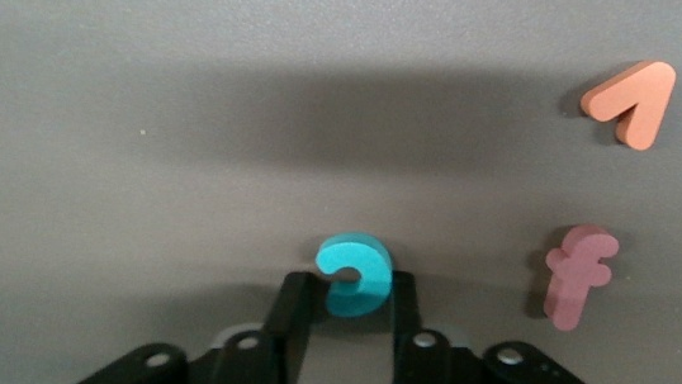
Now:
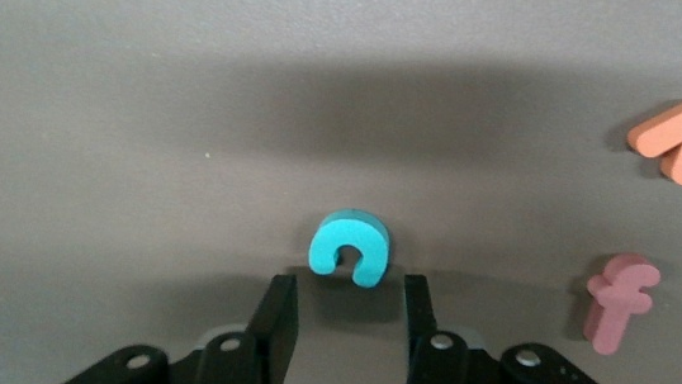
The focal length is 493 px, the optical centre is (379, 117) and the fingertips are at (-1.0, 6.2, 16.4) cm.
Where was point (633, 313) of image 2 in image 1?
[592, 286]
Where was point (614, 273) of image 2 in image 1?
[572, 244]
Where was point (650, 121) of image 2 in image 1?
[604, 84]
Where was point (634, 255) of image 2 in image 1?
[592, 225]
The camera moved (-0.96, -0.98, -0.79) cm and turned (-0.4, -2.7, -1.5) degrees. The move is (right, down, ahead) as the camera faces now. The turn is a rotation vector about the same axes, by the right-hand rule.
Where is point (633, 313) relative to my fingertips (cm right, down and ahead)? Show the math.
Match in image 1: (592, 286)
Lens distortion: small
With the camera's turn undone = (592, 286) rotated by (0.4, 2.7, 1.5) degrees = (615, 292)
Parallax in y = 292 − 313 = -21 px
Pixels from centre = 292 − 117 = 175 px
Depth = (focal length × move down − pixels from centre × move ahead) / parallax = (493 × (-0.98) − 175 × (-0.79)) / (-21) = (-483.14 − (-138.25)) / (-21) = -344.89 / (-21) = 16.4 cm
Right of the camera ≈ 8.6 cm
Down from the camera ≈ 6.6 cm
From the fingertips = (right, down, depth) − fingertips = (8.6, 6.6, 16.4) − (-1.0, 6.2, 16.4) = (9.6, 0.4, 0.0) cm
Would closing now pinch that exact spot? no
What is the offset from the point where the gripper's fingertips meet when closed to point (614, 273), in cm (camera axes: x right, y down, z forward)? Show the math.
Match in image 1: (572, 244)
Lens distortion: small
With the camera's turn undone = (572, 244) rotated by (0.4, 2.7, 1.5) degrees = (595, 248)
Parallax in y = 248 − 273 = -25 px
Pixels from centre = 248 − 117 = 131 px
Depth = (focal length × move down − pixels from centre × move ahead) / parallax = (493 × (-0.98) − 131 × (-0.79)) / (-25) = (-483.14 − (-103.49)) / (-25) = -379.65 / (-25) = 15.2 cm
Right of the camera = (x − centre x) × depth / focal length = (614 − 379) × 15.2 / 493 = 7.2 cm
Down from the camera = (y − centre y) × depth / focal length = (273 − 117) × 15.2 / 493 = 4.8 cm
From the fingertips = (right, down, depth) − fingertips = (7.2, 4.8, 15.2) − (-1.0, 6.2, 16.4) = (8.2, -1.4, -1.2) cm
Would closing now pinch that exact spot? no
